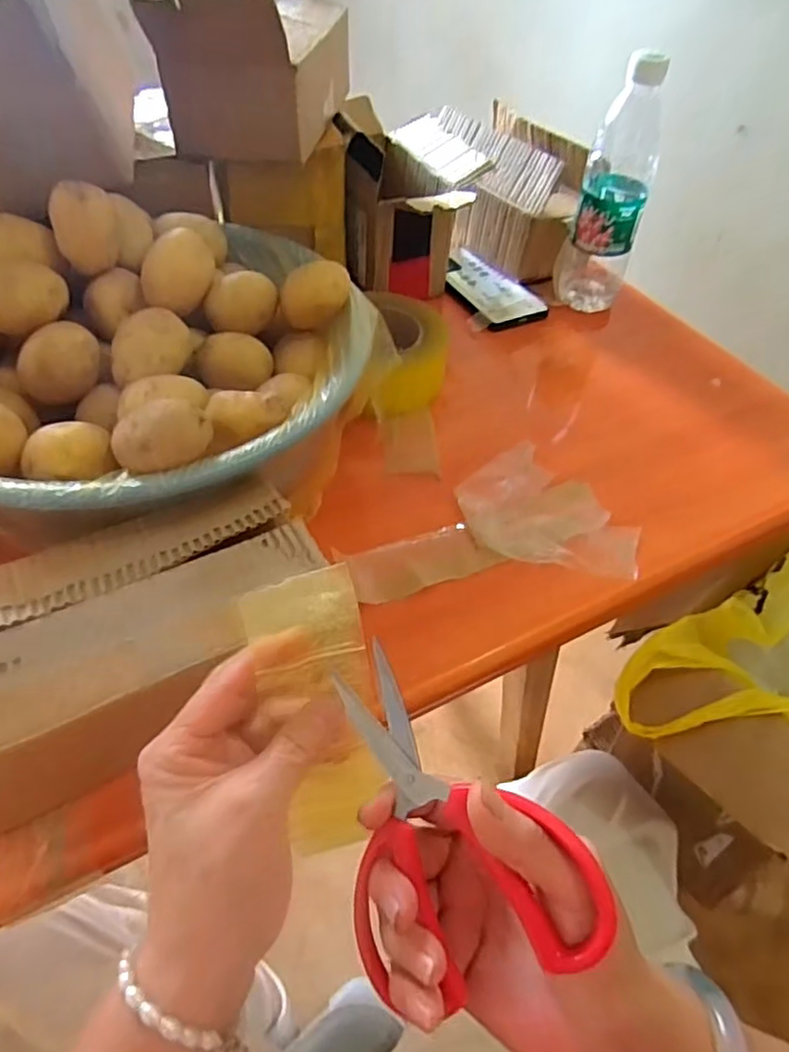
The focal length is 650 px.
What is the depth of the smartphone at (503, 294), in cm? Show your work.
Edges: (450, 259), (544, 319)
Actual size across the view ≈ 12.3 cm
Size in the image = √((544 − 450)² + (319 − 259)²) = 112 px
Depth = focal length × actual size ÷ size in the image = 650 × 12.3 ÷ 112 = 71.4 cm
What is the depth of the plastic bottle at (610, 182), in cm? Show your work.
Edges: (657, 52), (577, 312)
Actual size across the view ≈ 26.8 cm
Size in the image = √((657 − 577)² + (312 − 52)²) = 272 px
Depth = focal length × actual size ÷ size in the image = 650 × 26.8 ÷ 272 = 64.0 cm
